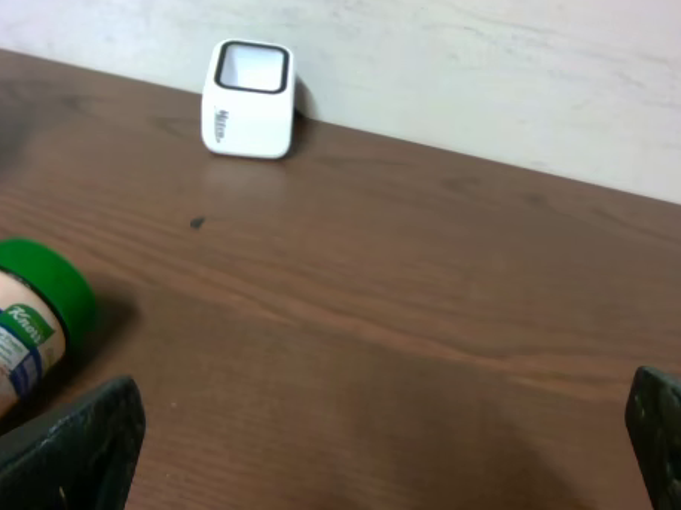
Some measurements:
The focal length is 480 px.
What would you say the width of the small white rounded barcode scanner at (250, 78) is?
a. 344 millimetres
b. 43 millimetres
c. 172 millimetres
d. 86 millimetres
d

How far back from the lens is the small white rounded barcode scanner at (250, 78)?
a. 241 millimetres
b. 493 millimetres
b

